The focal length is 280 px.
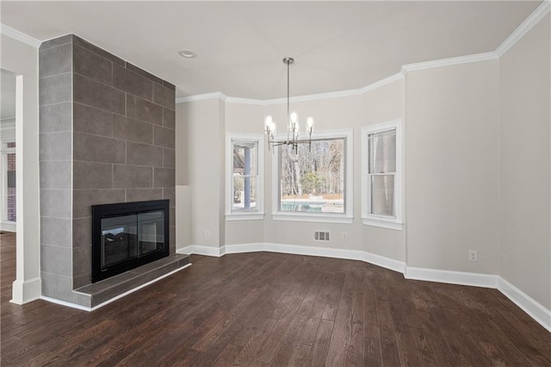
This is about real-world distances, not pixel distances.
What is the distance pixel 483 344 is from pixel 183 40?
409 cm

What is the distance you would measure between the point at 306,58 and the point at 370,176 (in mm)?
2175

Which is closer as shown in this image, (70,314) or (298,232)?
(70,314)

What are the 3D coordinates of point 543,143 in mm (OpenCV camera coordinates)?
(2515, -375, 2594)

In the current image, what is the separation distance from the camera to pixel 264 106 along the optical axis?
17.4ft

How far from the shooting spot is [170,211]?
4375 mm

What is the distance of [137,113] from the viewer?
378 cm

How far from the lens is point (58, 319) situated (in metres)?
2.68

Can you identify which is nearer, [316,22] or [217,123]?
[316,22]

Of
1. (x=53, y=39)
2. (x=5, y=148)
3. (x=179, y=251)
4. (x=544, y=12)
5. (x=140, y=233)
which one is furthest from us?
(x=5, y=148)

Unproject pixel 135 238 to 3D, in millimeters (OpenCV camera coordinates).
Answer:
(-1899, 742, 3754)

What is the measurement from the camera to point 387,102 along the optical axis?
423 cm

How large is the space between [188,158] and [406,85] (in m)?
3.80

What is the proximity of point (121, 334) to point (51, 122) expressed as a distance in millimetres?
2391

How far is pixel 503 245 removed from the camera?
3324 mm

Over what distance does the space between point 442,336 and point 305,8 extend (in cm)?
314

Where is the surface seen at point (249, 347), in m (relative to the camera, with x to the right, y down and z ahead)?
(-0.21, 1.33, 2.25)

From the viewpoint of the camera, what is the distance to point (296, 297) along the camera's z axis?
10.5ft

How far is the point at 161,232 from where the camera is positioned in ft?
13.9

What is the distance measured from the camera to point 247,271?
408 cm

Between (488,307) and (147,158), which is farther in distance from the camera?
(147,158)

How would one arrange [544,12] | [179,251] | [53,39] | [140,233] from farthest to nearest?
1. [179,251]
2. [140,233]
3. [53,39]
4. [544,12]

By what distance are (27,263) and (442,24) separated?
5028 millimetres
